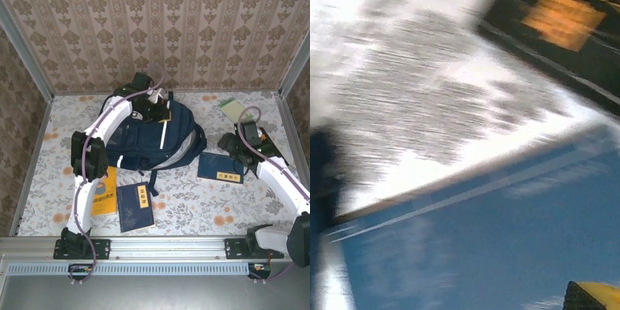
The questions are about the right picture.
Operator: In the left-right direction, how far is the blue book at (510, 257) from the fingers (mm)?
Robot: Right by 52 mm
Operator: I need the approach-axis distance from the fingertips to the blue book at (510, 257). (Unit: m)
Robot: 0.098 m
